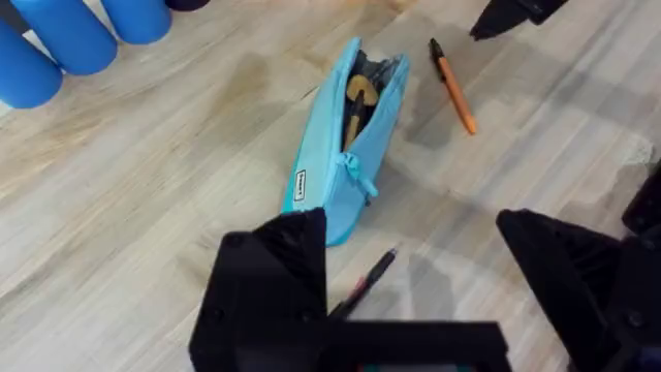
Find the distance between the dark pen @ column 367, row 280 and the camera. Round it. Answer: 40 centimeters
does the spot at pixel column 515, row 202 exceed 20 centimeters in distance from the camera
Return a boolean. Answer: true
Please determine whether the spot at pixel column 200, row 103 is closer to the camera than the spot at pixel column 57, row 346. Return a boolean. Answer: false
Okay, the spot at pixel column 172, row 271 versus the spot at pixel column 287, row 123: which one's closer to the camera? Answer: the spot at pixel column 172, row 271
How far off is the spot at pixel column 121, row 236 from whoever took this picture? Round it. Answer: 41 centimeters
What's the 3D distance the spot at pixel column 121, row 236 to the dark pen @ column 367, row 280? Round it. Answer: 27 centimeters
